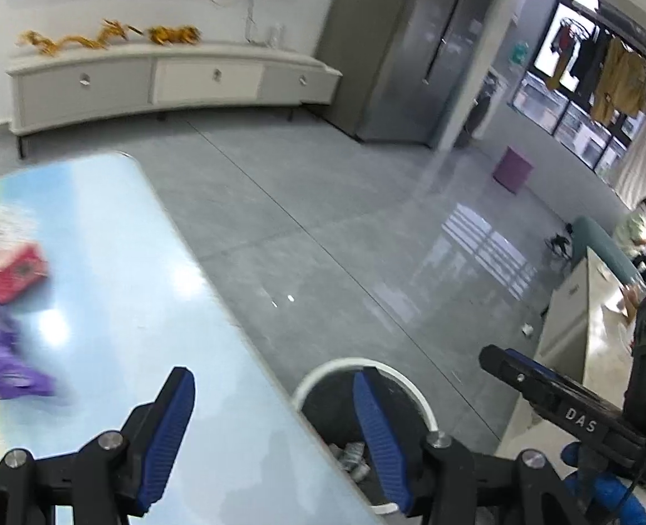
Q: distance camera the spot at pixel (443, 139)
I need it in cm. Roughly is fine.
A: ~269 cm
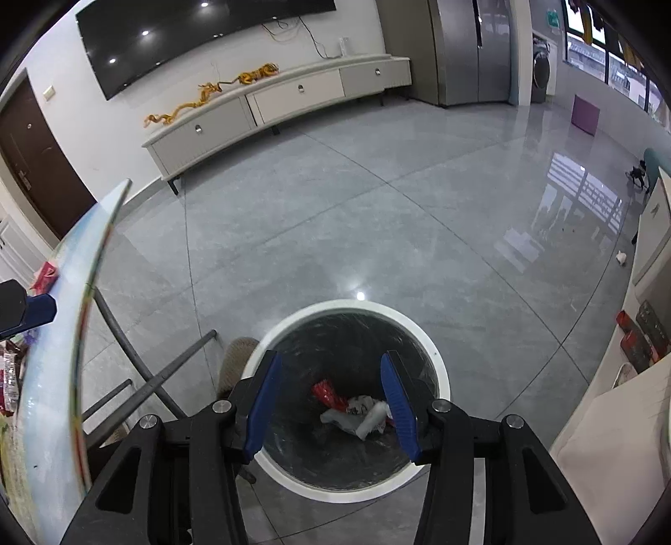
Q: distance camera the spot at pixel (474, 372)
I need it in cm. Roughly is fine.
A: ~50 cm
